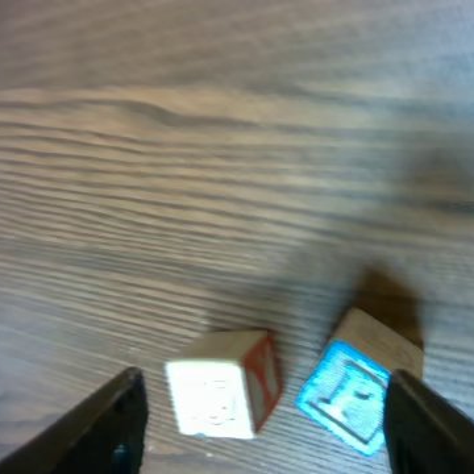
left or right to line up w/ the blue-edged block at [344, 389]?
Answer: right
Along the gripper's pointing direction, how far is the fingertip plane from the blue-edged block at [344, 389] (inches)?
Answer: 1
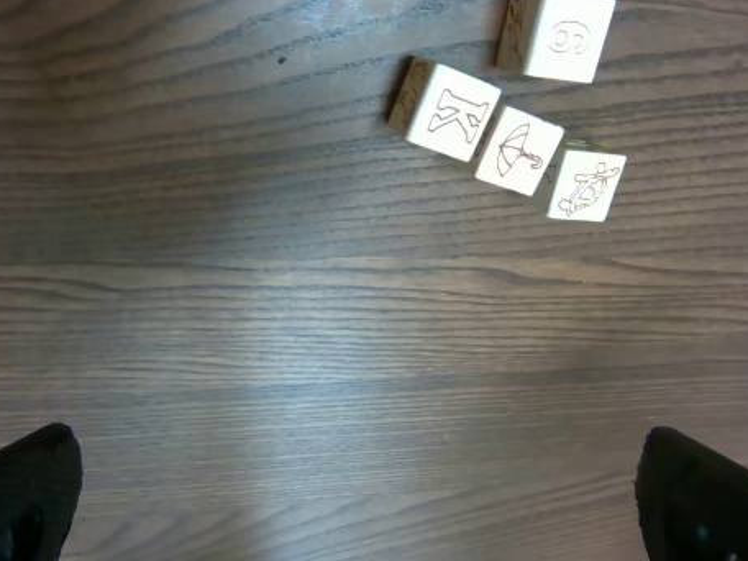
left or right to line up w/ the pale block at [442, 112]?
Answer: right
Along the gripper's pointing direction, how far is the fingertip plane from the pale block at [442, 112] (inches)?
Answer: 5
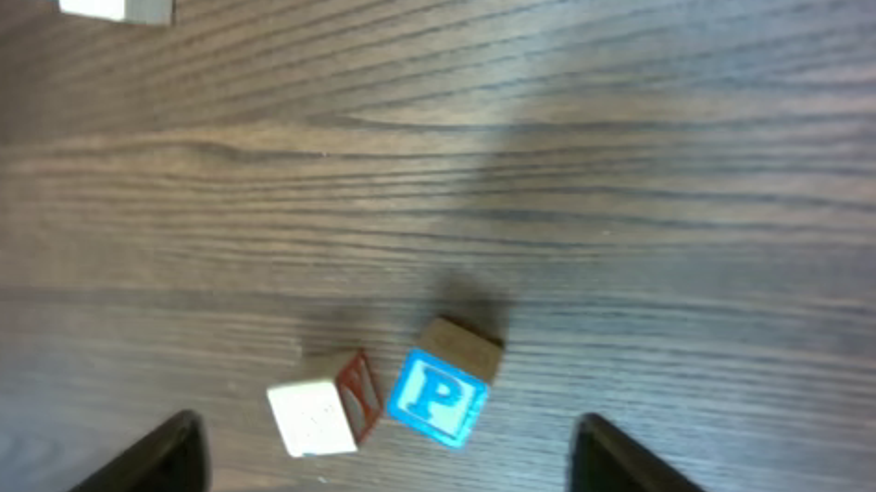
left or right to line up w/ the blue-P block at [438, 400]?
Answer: right
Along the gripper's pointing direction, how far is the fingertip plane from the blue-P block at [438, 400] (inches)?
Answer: 4
